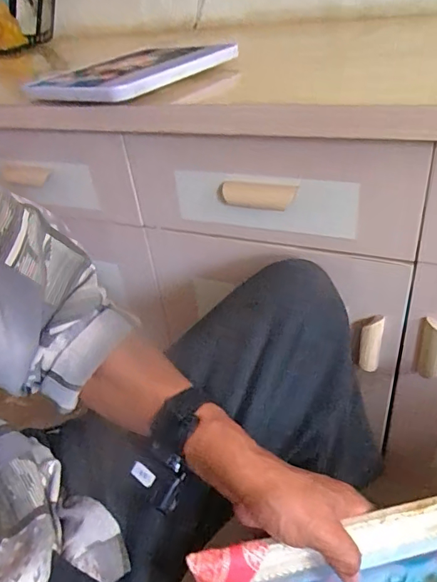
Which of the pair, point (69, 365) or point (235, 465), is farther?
point (69, 365)

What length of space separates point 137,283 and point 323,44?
2.021 feet

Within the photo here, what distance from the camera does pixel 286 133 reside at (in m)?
0.502

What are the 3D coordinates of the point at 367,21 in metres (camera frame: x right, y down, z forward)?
(0.273, -0.493, 0.843)

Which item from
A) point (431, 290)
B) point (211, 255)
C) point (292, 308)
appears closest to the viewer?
point (292, 308)

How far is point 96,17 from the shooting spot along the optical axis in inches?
47.38

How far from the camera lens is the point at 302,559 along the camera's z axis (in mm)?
377

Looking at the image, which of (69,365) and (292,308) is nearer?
(69,365)

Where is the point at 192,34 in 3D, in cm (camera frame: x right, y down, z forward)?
(-5.9, -58.2, 104.6)

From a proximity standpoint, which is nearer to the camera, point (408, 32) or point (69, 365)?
point (69, 365)

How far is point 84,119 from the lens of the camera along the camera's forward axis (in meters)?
0.618

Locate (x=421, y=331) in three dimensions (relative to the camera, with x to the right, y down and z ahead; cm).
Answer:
(26.5, 5.3, 60.2)

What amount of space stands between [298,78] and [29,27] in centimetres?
70.0

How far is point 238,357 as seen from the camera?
1.684ft

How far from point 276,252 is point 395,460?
37.0 cm

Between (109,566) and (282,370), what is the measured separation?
246 millimetres

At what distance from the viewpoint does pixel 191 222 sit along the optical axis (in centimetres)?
65.4

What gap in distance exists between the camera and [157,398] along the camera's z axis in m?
0.412

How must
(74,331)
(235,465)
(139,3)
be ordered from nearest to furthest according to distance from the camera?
(235,465) < (74,331) < (139,3)

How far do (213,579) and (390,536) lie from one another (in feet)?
0.493

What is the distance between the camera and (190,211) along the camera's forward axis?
640 mm

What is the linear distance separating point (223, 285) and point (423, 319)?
28.3cm

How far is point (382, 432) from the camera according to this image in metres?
0.704
